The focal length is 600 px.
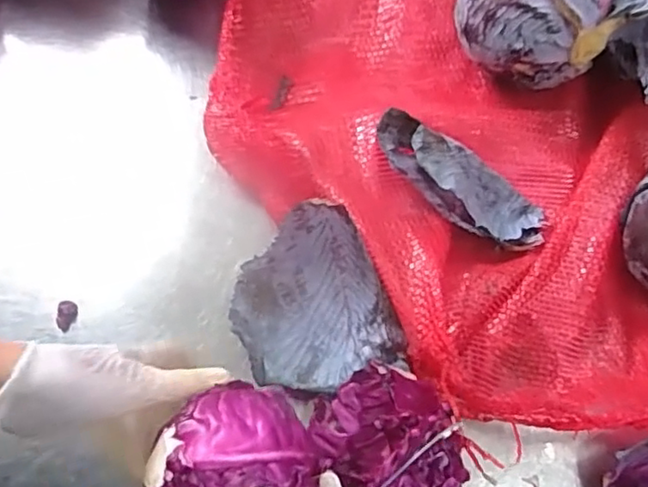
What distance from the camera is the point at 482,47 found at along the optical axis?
471mm

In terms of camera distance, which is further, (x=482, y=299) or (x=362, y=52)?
(x=362, y=52)

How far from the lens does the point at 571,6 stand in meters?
0.430

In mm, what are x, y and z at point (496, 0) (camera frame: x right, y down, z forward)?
(126, -174, 448)

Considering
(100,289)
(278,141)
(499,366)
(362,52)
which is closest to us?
(499,366)

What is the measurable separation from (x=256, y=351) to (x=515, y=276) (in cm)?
19.3

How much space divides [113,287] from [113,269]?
0.073ft

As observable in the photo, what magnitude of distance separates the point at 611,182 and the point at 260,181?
0.265 metres

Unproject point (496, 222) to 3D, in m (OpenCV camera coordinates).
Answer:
(0.131, -0.015, 0.450)

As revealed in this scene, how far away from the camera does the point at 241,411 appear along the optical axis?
35.0cm

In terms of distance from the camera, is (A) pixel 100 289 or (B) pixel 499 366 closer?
(B) pixel 499 366

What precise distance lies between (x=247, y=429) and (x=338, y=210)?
0.164 meters

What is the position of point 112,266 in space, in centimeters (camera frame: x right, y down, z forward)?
(-24.9, 3.0, 74.1)

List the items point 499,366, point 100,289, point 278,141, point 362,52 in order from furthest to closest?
point 100,289, point 362,52, point 278,141, point 499,366

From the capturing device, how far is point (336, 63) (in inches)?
21.48

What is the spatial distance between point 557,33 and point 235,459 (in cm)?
36.3

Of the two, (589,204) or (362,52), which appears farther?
(362,52)

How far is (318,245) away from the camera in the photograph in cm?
45.5

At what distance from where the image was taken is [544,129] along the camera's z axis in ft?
1.569

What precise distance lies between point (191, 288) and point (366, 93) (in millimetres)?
216

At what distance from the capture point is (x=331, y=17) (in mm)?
551

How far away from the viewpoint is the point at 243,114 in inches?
18.52

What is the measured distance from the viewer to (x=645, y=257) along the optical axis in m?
0.402
